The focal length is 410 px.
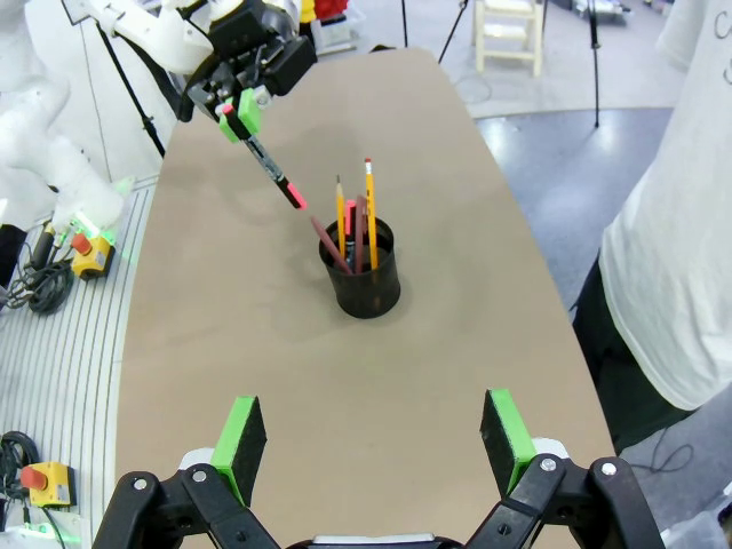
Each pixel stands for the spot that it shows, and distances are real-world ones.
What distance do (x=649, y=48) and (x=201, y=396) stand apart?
3.932 m

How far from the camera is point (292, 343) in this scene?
1.643ft

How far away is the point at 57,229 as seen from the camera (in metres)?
0.806

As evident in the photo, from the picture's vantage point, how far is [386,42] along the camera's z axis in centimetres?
264.8

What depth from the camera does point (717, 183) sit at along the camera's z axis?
315mm

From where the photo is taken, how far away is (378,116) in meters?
0.721

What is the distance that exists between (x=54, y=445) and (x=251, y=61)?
758mm

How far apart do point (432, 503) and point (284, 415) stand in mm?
192

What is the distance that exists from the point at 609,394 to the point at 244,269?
64.0cm

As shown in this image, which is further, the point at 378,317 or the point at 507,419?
the point at 378,317

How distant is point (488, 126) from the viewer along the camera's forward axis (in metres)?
2.070

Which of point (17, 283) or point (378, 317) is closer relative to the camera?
point (378, 317)

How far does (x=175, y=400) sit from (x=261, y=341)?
0.455 feet

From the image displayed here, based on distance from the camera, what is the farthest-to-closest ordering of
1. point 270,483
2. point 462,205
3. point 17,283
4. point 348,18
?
point 348,18
point 17,283
point 462,205
point 270,483

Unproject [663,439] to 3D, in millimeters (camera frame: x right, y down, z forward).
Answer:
(1037, 538, 1109)

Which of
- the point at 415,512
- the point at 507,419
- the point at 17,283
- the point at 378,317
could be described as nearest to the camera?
the point at 507,419

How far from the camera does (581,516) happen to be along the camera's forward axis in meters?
0.092

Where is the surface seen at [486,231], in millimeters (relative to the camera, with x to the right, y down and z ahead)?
(165, -74, 550)

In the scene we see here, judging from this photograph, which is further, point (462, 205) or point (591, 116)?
point (591, 116)

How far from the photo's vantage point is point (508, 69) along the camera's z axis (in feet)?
7.791

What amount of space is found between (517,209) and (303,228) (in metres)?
0.311

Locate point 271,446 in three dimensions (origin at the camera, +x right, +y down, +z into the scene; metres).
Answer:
(-0.107, 0.181, 0.435)

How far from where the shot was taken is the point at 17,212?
1127mm
